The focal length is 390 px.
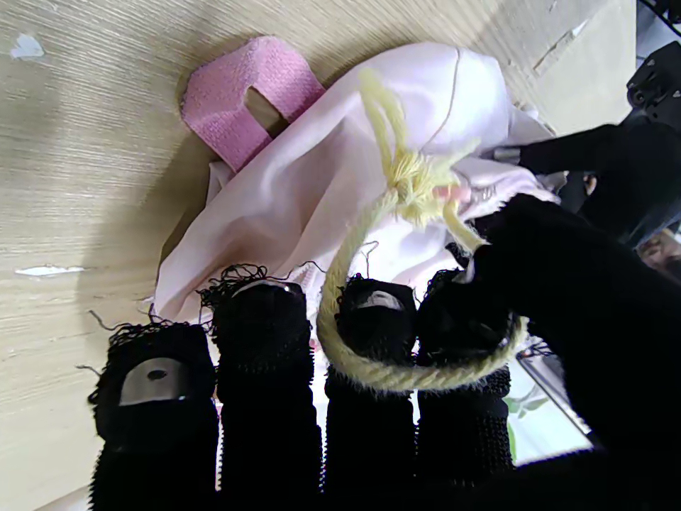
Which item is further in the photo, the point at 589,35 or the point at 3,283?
the point at 589,35

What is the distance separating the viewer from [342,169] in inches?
7.50

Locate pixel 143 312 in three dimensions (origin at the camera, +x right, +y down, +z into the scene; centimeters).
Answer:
(-12.9, 3.7, 25.7)

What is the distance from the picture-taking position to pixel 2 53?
4.57 inches

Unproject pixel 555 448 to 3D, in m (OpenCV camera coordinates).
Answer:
(0.550, 0.493, 0.973)

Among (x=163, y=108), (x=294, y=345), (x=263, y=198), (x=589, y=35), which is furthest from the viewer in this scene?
(x=589, y=35)

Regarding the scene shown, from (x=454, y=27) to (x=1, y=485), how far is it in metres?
0.479

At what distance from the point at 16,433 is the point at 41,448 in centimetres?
4.6

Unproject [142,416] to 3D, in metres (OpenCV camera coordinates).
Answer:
(-0.036, 0.030, 0.072)

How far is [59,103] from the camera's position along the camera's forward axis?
0.136m

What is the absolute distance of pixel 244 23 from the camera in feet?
0.504

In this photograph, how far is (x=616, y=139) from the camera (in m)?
0.219

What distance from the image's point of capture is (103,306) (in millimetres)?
230

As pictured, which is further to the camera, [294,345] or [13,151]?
[13,151]

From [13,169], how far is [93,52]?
0.177 ft

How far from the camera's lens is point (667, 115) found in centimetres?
25.0

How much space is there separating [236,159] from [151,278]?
0.101 metres

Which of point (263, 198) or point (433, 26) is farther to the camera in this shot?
point (433, 26)

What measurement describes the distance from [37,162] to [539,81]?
396 millimetres

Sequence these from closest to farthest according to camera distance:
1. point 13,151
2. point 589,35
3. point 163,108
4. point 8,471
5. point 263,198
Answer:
1. point 13,151
2. point 163,108
3. point 263,198
4. point 8,471
5. point 589,35

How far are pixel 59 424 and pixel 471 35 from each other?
0.408 metres

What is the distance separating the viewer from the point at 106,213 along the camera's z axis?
0.600 feet

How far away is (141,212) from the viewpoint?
0.195 metres
